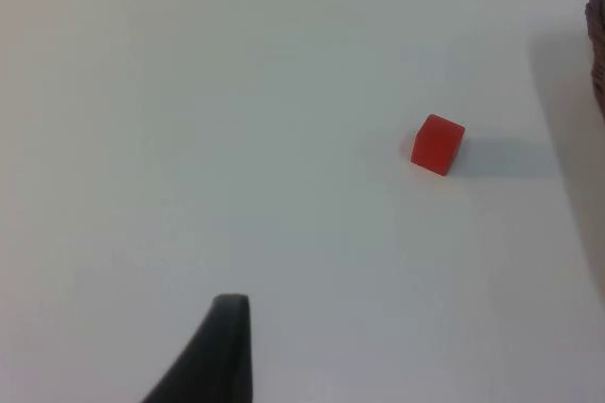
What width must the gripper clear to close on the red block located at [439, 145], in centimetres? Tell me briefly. About 3.3 centimeters, judging by the image.
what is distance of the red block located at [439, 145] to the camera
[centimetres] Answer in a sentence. That's 47.8 centimeters.
